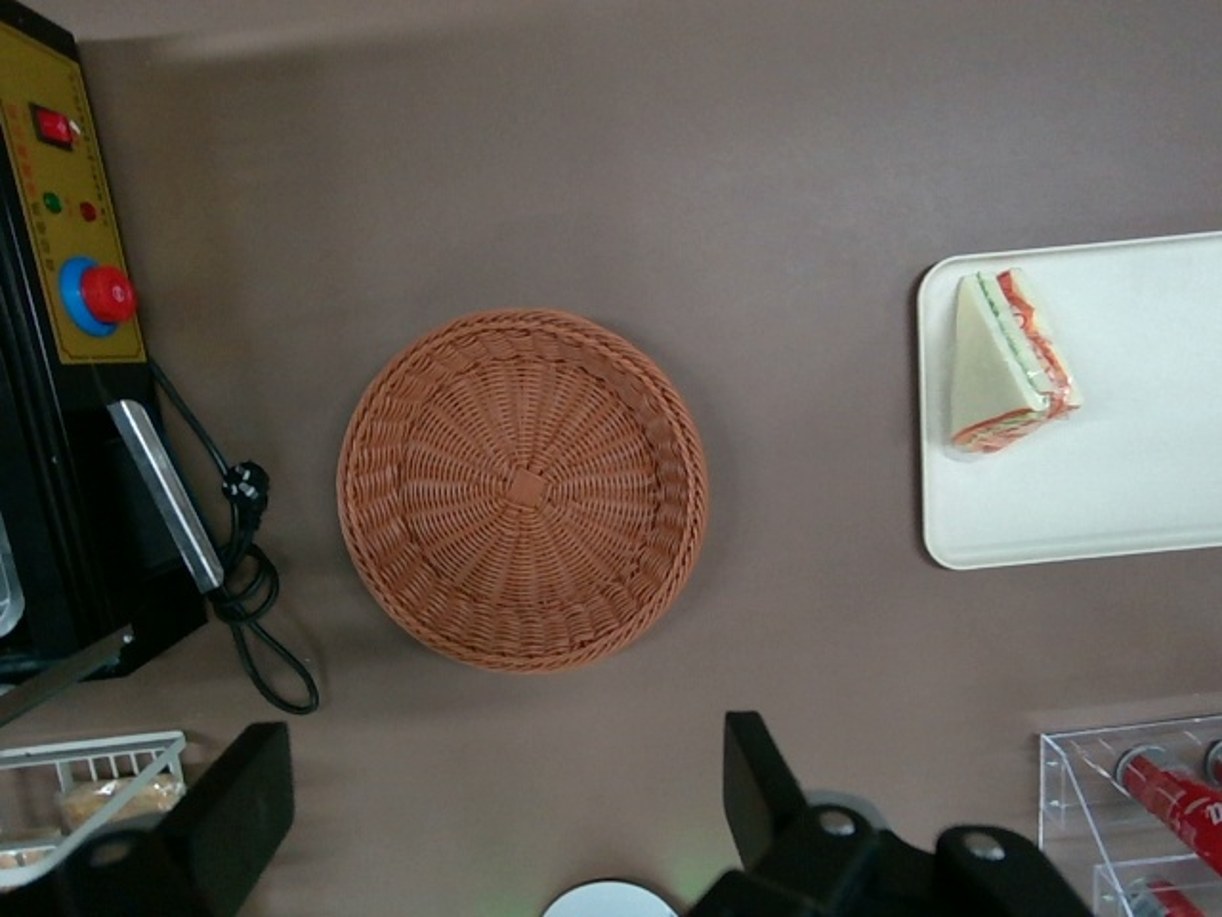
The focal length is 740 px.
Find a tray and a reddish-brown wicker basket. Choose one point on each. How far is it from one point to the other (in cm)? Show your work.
Tray: at (1121, 476), depth ≈ 63.7 cm
Reddish-brown wicker basket: at (524, 482), depth ≈ 62.5 cm
Difference in the image plane ≈ 51.5 cm
Depth difference = 63.7 - 62.5 = 1.2 cm
Total distance = √(difference in the image plane² + depth difference²) = √(51.5² + 1.2²) = 51.5 cm
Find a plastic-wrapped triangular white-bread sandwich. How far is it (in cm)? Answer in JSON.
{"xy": [1012, 386], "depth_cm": 54.9}
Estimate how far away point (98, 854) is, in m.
0.097
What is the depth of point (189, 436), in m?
0.630
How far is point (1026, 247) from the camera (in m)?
0.607
